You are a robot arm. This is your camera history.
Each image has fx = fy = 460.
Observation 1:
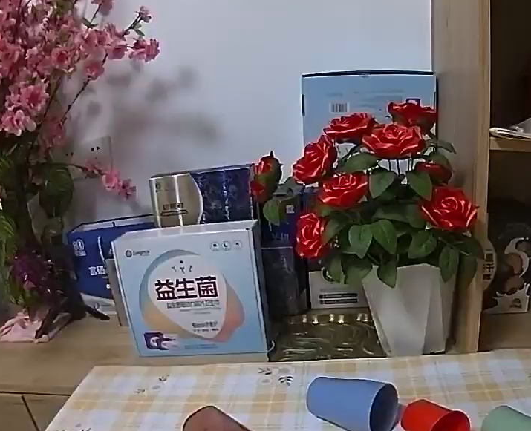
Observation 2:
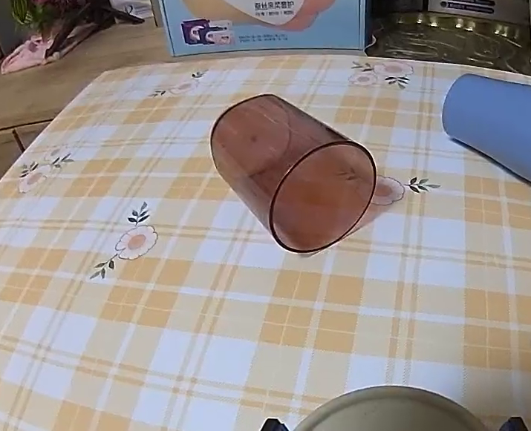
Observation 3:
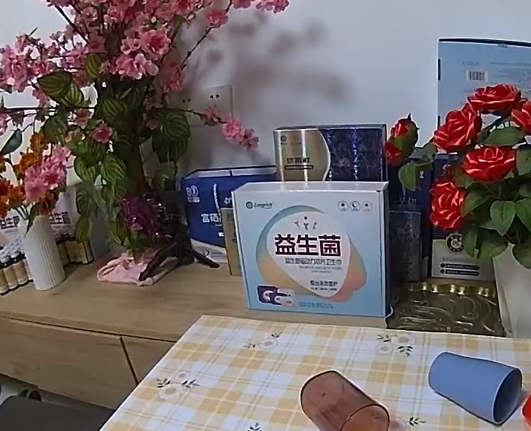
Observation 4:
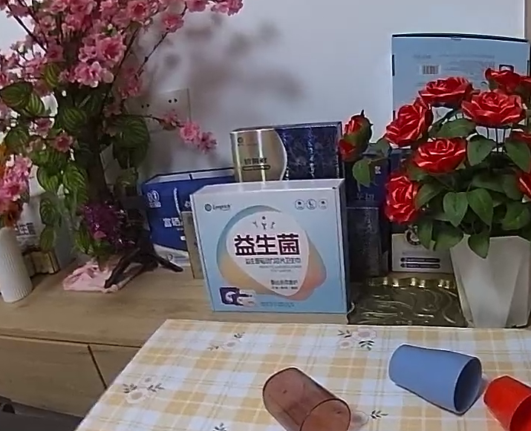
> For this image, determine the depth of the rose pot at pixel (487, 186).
53.5 cm
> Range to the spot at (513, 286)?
62.0 cm
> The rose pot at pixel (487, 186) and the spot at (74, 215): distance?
96.7 cm
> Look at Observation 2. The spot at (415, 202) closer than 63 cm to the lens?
yep
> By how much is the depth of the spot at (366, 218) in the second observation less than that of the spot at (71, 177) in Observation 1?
77.7 cm
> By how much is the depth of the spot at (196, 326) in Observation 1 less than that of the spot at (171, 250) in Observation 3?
30.5 cm
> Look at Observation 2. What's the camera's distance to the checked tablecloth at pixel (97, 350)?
24.4 cm
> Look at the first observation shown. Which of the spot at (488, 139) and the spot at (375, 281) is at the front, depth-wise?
the spot at (488, 139)
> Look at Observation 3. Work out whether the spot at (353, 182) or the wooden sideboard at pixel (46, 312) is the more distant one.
the wooden sideboard at pixel (46, 312)
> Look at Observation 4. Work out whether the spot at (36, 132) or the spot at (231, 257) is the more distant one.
the spot at (36, 132)
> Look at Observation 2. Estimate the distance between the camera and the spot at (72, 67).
71.7 cm
